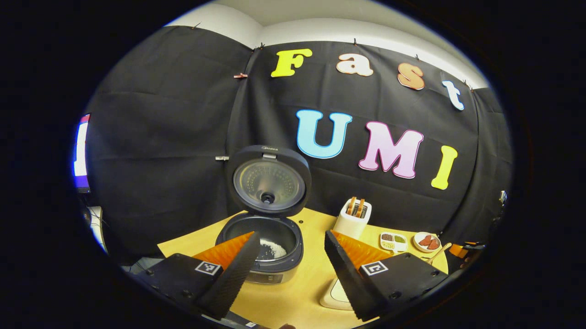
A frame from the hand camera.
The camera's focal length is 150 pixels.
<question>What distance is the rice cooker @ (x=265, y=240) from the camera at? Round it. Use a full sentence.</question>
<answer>The range from the camera to the rice cooker @ (x=265, y=240) is 18 in.</answer>
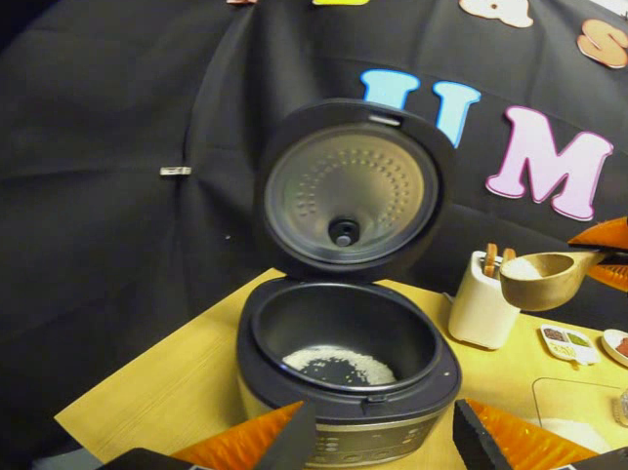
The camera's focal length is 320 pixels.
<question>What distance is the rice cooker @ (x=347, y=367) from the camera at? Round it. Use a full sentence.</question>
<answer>The range from the camera to the rice cooker @ (x=347, y=367) is 15 in.</answer>
